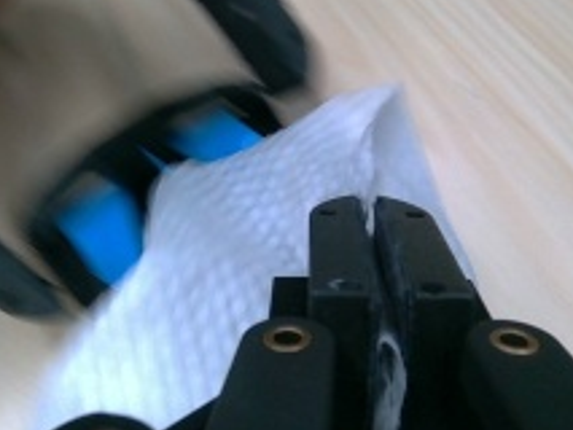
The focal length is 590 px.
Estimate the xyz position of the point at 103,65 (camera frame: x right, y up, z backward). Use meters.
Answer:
(-0.063, 0.052, -0.203)

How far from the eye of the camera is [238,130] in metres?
0.154

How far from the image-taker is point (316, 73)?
20.0 centimetres

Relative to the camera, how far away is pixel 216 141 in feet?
0.497

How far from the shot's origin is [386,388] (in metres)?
0.079

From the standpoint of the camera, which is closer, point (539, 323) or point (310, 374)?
point (310, 374)

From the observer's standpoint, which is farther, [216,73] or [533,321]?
[216,73]

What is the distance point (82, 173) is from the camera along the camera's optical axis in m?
0.144

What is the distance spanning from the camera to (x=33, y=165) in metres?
0.181

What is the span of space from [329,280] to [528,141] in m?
0.133

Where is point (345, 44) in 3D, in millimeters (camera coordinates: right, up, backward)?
(21, 61, -206)

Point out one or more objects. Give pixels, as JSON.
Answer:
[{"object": "white wipe", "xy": [235, 243]}]

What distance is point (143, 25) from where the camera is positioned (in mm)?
214

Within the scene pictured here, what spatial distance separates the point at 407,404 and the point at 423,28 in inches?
6.61

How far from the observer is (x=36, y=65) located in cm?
20.4

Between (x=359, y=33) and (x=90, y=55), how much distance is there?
96 millimetres

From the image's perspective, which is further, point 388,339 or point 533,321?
point 533,321

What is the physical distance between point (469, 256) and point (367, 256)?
8.9cm
